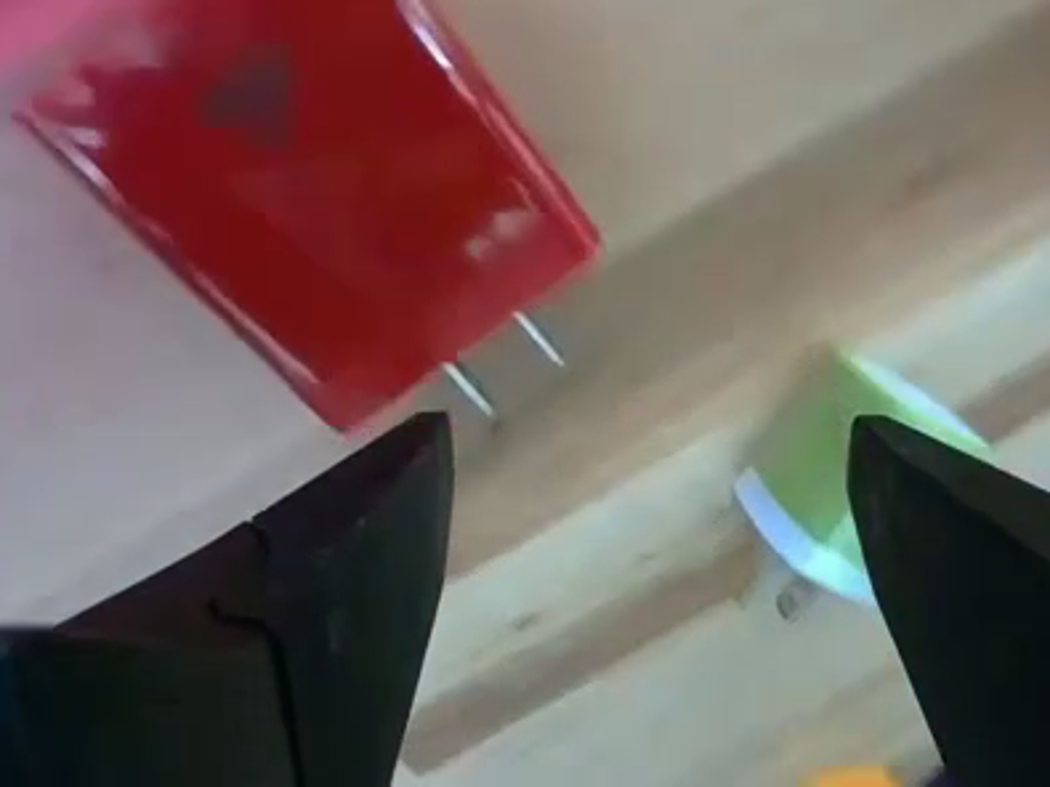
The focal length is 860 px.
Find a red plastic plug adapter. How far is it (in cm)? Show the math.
Position in the image: (312, 187)
Opposite edges: (210, 305), (483, 79)
Span in the image = √((483 - 210)² + (305 - 79)²) = 354 px
Actual span ≈ 4.3 cm
Depth = focal length · actual span / span in the image = 860 · 4.3 / 354 = 10.4 cm
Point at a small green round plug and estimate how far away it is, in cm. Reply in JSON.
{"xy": [806, 469], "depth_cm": 15.3}
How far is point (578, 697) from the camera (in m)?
0.19
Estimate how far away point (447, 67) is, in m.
0.10
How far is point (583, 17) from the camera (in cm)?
12.7
